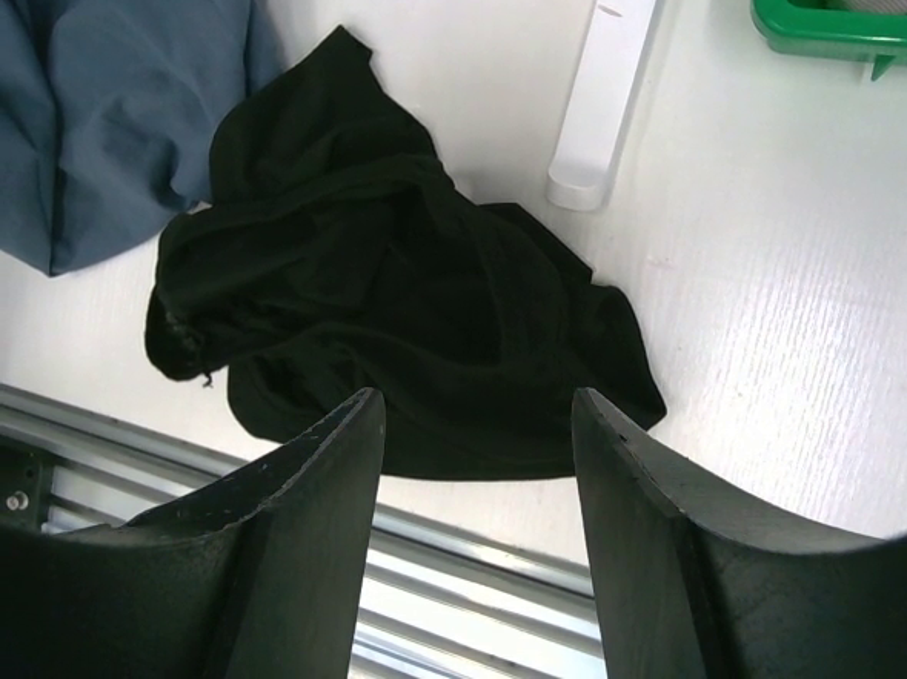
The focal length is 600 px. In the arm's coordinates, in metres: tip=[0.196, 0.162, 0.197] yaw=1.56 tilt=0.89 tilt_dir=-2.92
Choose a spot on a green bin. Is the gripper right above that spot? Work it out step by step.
Green bin: at (794, 17)
Where the gripper would land: (559, 355)
Gap right in the picture ~ 0.097 m
Gap up in the picture ~ 0.139 m
Picture right, in the arm's axes = (cos(yaw), sin(yaw)) = (cos(1.56), sin(1.56)) = (0.011, 1.000)
Picture up, in the arm's axes = (-sin(yaw), cos(yaw)) = (-1.000, 0.011)
Move = gap right * picture right + gap up * picture up = 0.097 * (0.011, 1.000) + 0.139 * (-1.000, 0.011) = (-0.138, 0.099) m
New position = tip + move = (0.196, 0.162) + (-0.138, 0.099) = (0.058, 0.261) m
Distance to move = sqrt((-0.138)**2 + 0.099**2) = 0.170 m
Lined up (within 0.02 m)? 0.170 >= 0.02, so no
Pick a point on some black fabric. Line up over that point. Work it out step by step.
Black fabric: at (335, 272)
Where the gripper would land: (559, 355)
Gap right in the picture ~ -0.103 m
Gap up in the picture ~ 0.038 m
Picture right, in the arm's axes = (cos(yaw), sin(yaw)) = (cos(1.56), sin(1.56)) = (0.011, 1.000)
Picture up, in the arm's axes = (-sin(yaw), cos(yaw)) = (-1.000, 0.011)
Move = gap right * picture right + gap up * picture up = -0.103 * (0.011, 1.000) + 0.038 * (-1.000, 0.011) = (-0.039, -0.103) m
New position = tip + move = (0.196, 0.162) + (-0.039, -0.103) = (0.157, 0.059) m
Distance to move = sqrt((-0.039)**2 + (-0.103)**2) = 0.110 m
Lined up to begin with (within 0.02 m)? 0.110 >= 0.02, so no
